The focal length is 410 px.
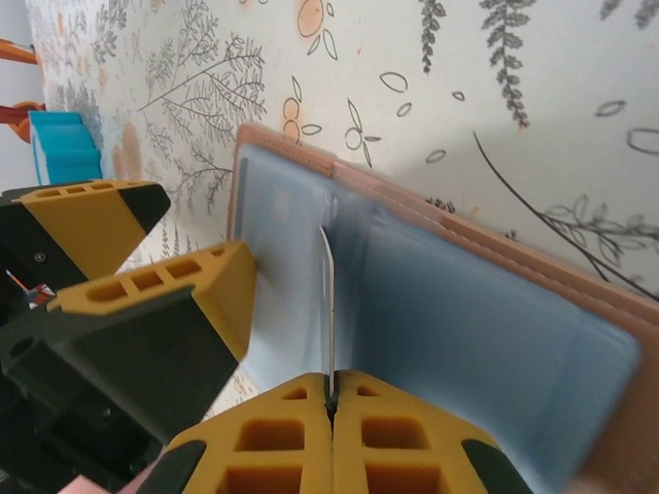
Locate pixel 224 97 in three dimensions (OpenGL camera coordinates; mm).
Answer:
(-46, 65, -175)

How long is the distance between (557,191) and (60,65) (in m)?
0.51

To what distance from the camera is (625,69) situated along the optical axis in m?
0.07

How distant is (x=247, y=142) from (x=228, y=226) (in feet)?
0.15

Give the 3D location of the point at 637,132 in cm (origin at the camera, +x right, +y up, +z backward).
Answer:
(5.3, 2.0, -6.9)

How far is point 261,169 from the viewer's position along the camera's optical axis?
0.514 feet

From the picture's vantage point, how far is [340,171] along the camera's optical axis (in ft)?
0.42

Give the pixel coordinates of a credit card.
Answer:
(327, 298)

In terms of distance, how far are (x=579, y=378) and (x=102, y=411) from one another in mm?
122

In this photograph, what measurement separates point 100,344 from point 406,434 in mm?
80

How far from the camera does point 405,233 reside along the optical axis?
11.0 cm

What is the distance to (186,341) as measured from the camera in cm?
12.1

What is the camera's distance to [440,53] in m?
0.10

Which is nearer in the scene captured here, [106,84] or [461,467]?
[461,467]

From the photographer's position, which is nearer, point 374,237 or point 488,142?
point 488,142

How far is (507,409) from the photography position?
0.308 feet

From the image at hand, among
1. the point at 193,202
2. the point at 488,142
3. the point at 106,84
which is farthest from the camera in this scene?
the point at 106,84

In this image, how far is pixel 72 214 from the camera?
0.19m
